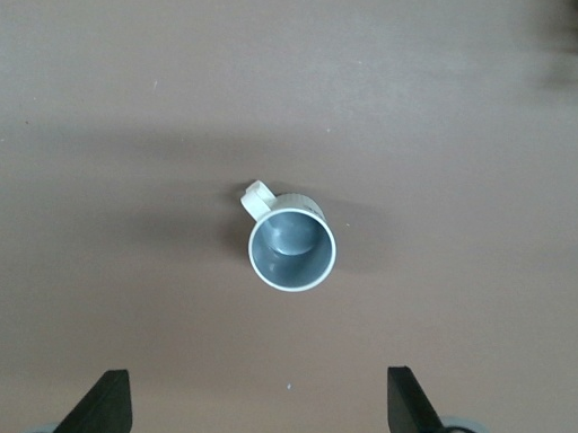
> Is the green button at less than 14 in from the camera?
I don't see any green button in this image.
